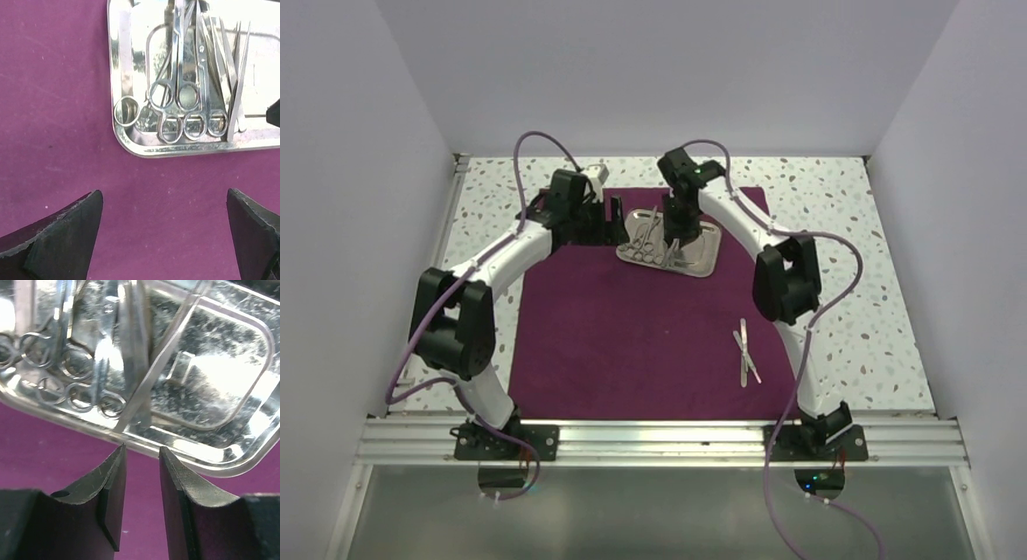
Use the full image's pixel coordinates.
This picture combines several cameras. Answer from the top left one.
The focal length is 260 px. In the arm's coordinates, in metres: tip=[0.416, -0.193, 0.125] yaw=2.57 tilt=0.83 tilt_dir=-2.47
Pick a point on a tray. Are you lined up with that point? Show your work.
Tray: pixel (274, 49)
Where the gripper would land if it went straight down: (132, 167)
Offset right in the picture ≈ 0.164 m
Offset up in the picture ≈ 0.132 m
Picture right, in the arm's axes = (cos(yaw), sin(yaw)) = (cos(2.57), sin(2.57)) = (-0.841, 0.541)
Picture up, in the arm's axes = (-sin(yaw), cos(yaw)) = (-0.541, -0.841)
Move = offset right × picture right + offset up × picture up = 0.164 × (-0.841, 0.541) + 0.132 × (-0.541, -0.841) = (-0.209, -0.022) m
New position = tip + move = (0.416, -0.193) + (-0.209, -0.022) = (0.207, -0.215) m
Length of the move = √((-0.209)² + (-0.022)²) = 0.210 m
Lined up (within 0.02 m)? 0.210 ≥ 0.02, so no
